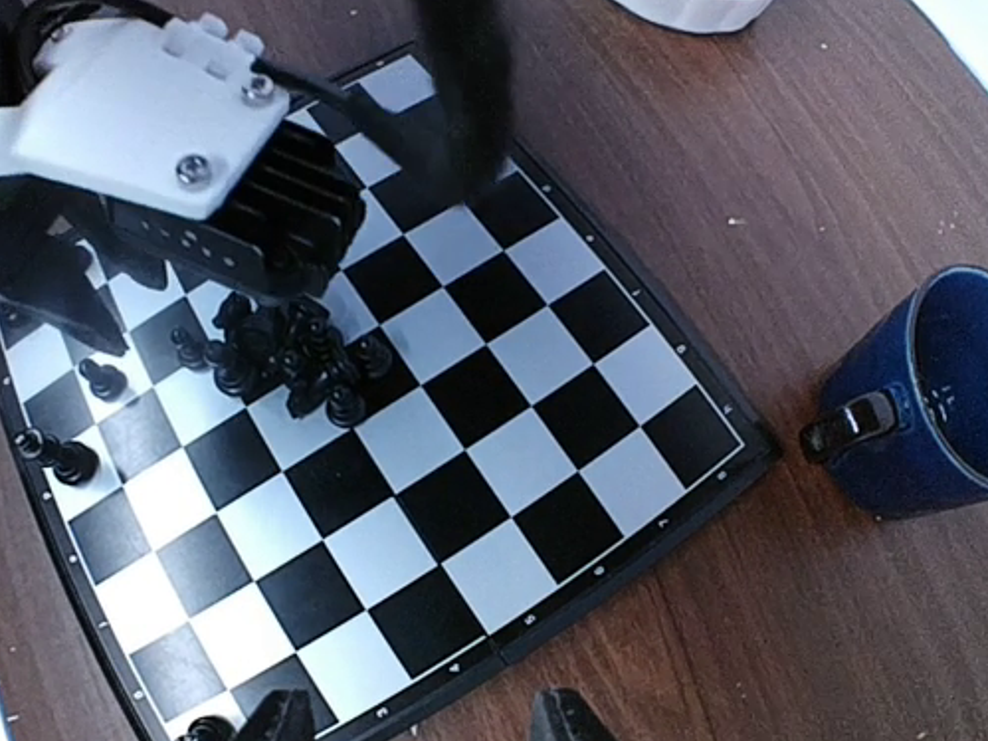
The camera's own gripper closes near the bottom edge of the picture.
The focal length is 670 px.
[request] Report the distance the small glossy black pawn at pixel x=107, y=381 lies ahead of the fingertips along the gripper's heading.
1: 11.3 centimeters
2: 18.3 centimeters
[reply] 2: 18.3 centimeters
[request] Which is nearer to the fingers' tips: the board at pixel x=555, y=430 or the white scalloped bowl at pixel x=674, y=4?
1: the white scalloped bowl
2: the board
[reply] 2: the board
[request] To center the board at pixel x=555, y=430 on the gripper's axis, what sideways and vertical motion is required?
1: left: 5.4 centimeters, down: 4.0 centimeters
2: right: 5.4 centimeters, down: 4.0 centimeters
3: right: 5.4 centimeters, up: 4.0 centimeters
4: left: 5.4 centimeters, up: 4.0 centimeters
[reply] 2: right: 5.4 centimeters, down: 4.0 centimeters
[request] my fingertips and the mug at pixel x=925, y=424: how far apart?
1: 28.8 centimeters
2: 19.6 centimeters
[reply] 2: 19.6 centimeters
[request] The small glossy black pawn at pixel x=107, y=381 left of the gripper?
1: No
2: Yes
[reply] 2: Yes
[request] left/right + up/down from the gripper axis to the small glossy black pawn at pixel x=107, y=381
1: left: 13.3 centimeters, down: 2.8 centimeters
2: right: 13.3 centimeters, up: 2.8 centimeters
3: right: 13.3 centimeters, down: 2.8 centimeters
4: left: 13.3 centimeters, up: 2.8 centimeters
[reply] 1: left: 13.3 centimeters, down: 2.8 centimeters
